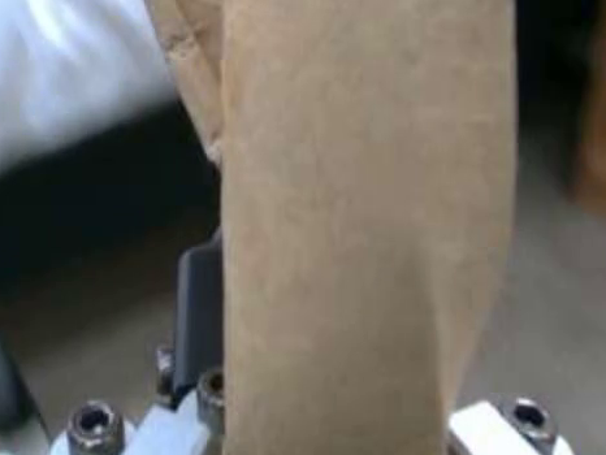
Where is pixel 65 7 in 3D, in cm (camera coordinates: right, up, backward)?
(-23.4, 16.4, -59.6)

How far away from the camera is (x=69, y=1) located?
1.957 feet

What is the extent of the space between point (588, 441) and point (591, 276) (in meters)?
0.280

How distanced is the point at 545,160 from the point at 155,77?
2.821 ft

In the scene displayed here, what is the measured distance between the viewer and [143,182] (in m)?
0.758

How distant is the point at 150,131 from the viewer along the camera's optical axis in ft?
2.423

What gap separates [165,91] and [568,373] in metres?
0.591

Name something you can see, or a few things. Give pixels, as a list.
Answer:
- tan paper bag [350, 199]

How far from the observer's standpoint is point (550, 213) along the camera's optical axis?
1.148 m

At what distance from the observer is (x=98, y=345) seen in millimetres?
922

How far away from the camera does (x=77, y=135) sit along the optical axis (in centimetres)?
64.4

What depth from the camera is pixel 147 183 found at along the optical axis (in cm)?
76.2

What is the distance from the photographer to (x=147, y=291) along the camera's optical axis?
101.1 cm

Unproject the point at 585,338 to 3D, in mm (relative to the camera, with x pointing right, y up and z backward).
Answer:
(381, -115, -925)

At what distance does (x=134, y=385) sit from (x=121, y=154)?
10.44 inches
